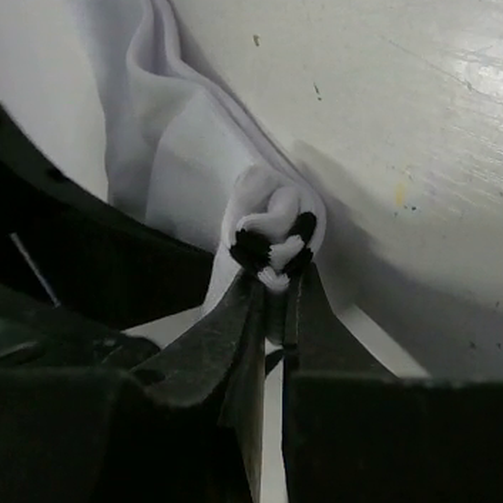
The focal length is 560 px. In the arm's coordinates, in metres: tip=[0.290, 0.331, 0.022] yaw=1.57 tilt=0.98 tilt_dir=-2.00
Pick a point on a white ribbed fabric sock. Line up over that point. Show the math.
White ribbed fabric sock: pixel (194, 170)
Spot straight below the gripper: (316, 258)
Offset right in the image ≈ -0.049 m
Offset up in the image ≈ 0.011 m
Image right, in the arm's axes = (cos(yaw), sin(yaw)) = (cos(1.57), sin(1.57)) = (0.001, 1.000)
Image up, in the arm's axes = (-sin(yaw), cos(yaw)) = (-1.000, 0.001)
Move = offset right × image right + offset up × image up = -0.049 × (0.001, 1.000) + 0.011 × (-1.000, 0.001) = (-0.011, -0.049) m
New position = tip + move = (0.290, 0.331) + (-0.011, -0.049) = (0.279, 0.282) m
Distance to move = √((-0.011)² + (-0.049)²) = 0.050 m
Already lined up (within 0.02 m)? 0.050 ≥ 0.02, so no
